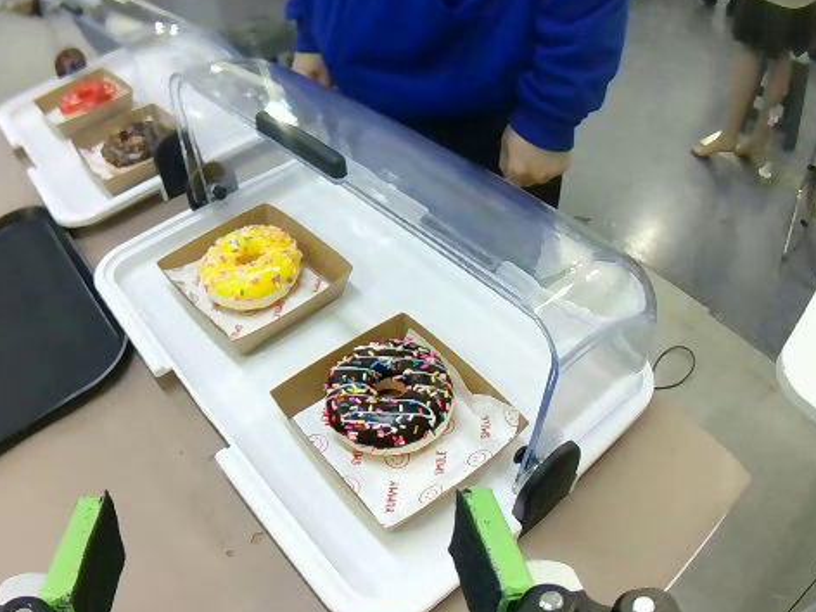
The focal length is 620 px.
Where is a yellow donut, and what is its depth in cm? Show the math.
Location: (253, 265)
Edge pixels: (206, 290), (295, 245)
Apparent span = sqrt((295 - 206)^2 + (290 - 245)^2) = 100 px
Real span ≈ 9.0 cm
Distance from the camera = focal length * real span / apparent span = 620 * 9.0 / 100 = 55.8 cm
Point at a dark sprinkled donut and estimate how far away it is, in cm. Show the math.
Location: (388, 391)
Edge pixels: (327, 394), (452, 394)
Apparent span = 452 - 327 = 125 px
Real span ≈ 8.9 cm
Distance from the camera = focal length * real span / apparent span = 620 * 8.9 / 125 = 44.1 cm
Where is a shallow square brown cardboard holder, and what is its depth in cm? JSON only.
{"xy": [322, 260], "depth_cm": 56.3}
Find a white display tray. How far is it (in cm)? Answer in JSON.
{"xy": [377, 576], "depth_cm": 38.4}
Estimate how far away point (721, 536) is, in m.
1.081
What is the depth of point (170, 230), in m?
0.628
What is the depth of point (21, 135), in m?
0.831
